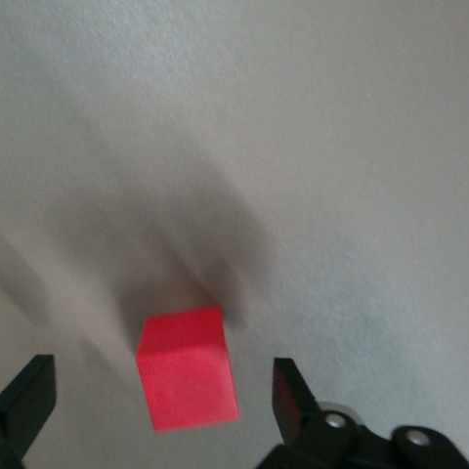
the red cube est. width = 3.4cm
